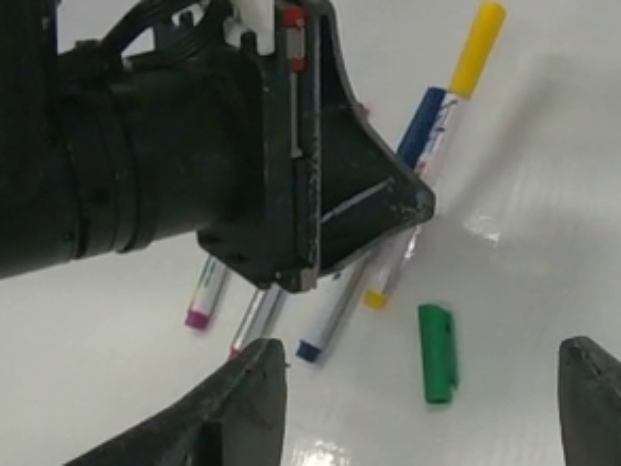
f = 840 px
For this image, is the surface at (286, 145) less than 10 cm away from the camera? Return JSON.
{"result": false}

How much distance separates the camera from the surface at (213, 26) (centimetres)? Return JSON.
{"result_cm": 26.9}

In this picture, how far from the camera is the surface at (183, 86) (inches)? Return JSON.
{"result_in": 10.6}

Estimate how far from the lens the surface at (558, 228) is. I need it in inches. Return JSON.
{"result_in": 13.5}

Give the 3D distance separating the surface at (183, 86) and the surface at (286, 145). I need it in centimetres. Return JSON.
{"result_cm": 3.6}

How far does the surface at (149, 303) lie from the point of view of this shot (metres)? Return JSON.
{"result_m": 0.444}

